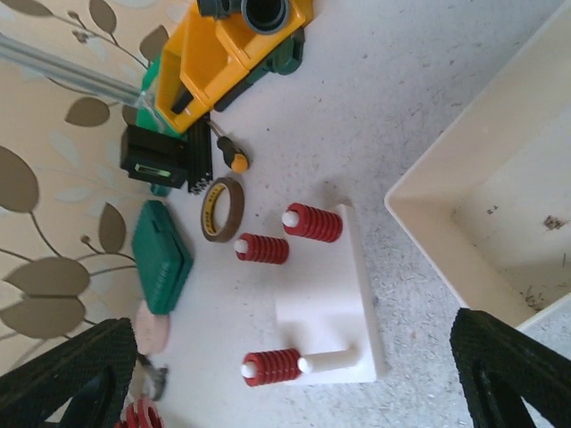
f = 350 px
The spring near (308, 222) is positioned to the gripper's right.
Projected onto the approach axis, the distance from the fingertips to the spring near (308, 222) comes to 7.8 in.
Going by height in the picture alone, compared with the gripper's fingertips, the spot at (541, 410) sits lower.
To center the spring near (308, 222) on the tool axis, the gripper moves 0.7 in to the right and 2.8 in down.
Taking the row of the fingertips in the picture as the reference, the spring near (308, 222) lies above it.
